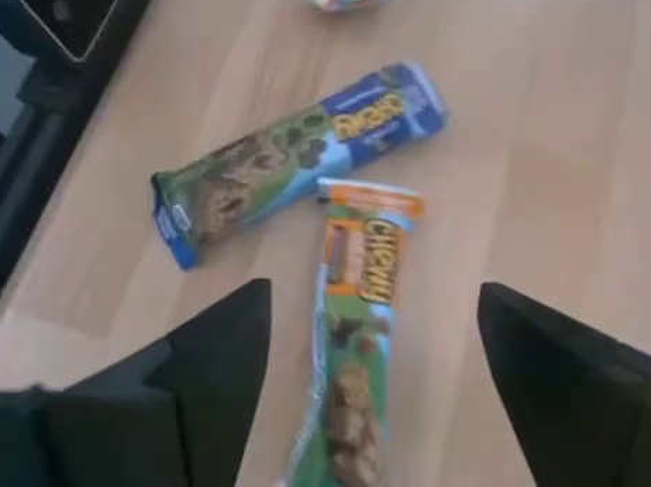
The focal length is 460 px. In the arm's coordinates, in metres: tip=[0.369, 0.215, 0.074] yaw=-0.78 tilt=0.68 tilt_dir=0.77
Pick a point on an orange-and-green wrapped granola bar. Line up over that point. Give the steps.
Orange-and-green wrapped granola bar: pixel (355, 332)
Spot straight below the gripper: (360, 336)
Gap right in the picture ~ -0.001 m
Gap up in the picture ~ 0.001 m
Picture right, in the arm's axes = (cos(yaw), sin(yaw)) = (cos(-0.78), sin(-0.78)) = (0.711, -0.703)
Picture up, in the arm's axes = (-sin(yaw), cos(yaw)) = (0.703, 0.711)
Move = gap right * picture right + gap up * picture up = -0.001 * (0.711, -0.703) + 0.001 * (0.703, 0.711) = (0.000, 0.001) m
Target = tip + move = (0.369, 0.215) + (0.000, 0.001) = (0.369, 0.216) m
Distance to move = sqrt(0.000**2 + 0.001**2) = 0.001 m
Lined up before the move (within 0.02 m)? 0.001 < 0.02, so yes
